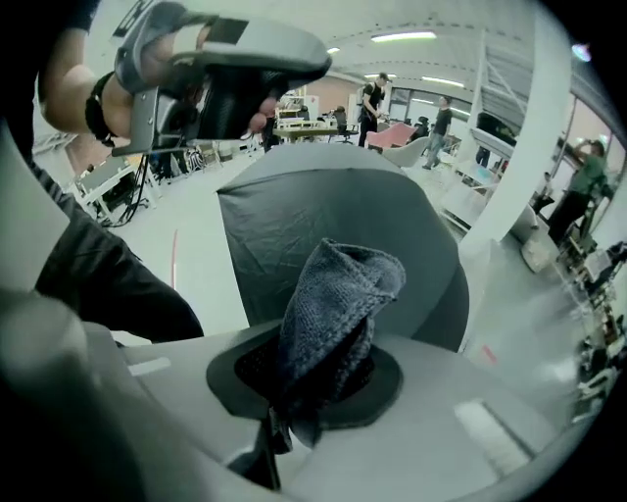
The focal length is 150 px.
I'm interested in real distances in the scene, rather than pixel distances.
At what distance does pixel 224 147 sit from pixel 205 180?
4.158 ft

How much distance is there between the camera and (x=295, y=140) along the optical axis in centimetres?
135.0

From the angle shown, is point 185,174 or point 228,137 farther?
point 185,174

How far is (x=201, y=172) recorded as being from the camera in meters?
2.63

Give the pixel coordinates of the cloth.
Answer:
[339, 294]

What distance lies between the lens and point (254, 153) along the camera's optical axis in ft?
10.78

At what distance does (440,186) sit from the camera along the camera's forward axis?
2.11 metres

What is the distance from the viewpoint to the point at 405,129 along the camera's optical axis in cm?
169.4

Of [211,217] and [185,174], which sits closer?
[211,217]

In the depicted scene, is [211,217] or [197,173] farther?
[197,173]

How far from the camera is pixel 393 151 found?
0.88m

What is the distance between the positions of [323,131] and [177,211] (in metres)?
2.08

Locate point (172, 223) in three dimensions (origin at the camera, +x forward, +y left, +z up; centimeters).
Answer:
(139.8, 166.4, 29.5)

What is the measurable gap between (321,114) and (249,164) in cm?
419.5

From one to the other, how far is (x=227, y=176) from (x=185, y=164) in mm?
1667

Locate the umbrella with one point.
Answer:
(324,216)

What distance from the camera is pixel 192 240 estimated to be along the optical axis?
47.10 inches

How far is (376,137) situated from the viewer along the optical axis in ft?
6.76

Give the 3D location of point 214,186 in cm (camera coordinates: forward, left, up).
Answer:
(199.1, 151.5, 95.0)
